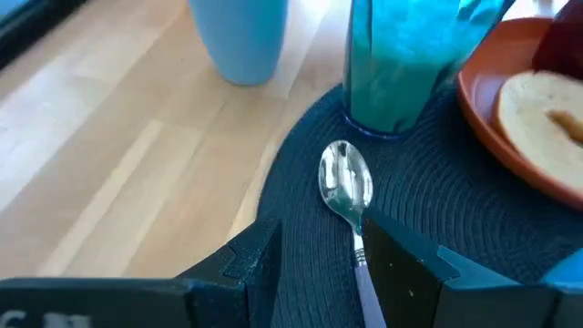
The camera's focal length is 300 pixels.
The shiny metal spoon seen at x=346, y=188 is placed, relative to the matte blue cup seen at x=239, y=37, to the right in this shot.
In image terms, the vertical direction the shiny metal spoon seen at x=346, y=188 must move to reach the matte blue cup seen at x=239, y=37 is up.
